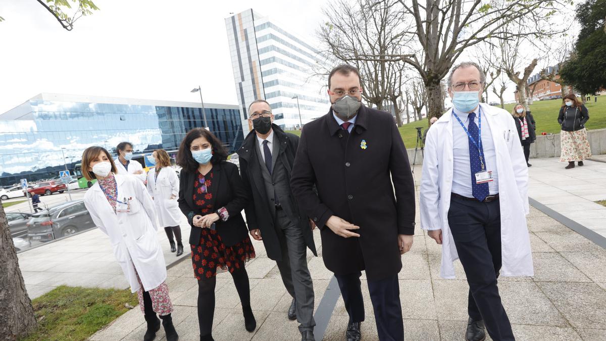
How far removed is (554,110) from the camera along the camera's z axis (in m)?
24.6

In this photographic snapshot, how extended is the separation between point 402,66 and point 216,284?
681 inches

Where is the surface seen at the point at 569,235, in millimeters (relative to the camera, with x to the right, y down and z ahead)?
(3556, 863, 4051)

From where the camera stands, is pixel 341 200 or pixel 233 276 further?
pixel 233 276

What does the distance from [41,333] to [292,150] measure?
3.50 metres

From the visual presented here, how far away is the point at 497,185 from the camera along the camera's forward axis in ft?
6.75

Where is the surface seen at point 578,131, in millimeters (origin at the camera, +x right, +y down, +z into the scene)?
(7489, -1057, 8250)

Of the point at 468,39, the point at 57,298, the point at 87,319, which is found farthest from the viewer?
the point at 468,39

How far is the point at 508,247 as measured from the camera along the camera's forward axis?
2.07 metres

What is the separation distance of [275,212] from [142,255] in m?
1.38

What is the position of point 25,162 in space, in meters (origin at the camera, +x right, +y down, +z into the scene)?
(-38.26, -1.04, 41.84)

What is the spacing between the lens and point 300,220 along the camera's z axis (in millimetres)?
2701

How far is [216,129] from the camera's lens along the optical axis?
66812mm

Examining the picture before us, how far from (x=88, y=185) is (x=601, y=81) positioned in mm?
35544

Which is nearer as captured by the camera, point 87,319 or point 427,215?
point 427,215

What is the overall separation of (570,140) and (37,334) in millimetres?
11895

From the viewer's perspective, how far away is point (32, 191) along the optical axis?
29.4m

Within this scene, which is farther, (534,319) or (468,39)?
(468,39)

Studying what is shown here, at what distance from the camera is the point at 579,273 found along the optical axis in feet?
10.0

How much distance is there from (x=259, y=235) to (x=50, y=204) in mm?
15352

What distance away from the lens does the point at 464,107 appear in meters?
2.18

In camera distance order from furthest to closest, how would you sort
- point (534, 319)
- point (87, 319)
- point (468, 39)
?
point (468, 39), point (87, 319), point (534, 319)

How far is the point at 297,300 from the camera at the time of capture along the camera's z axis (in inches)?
105
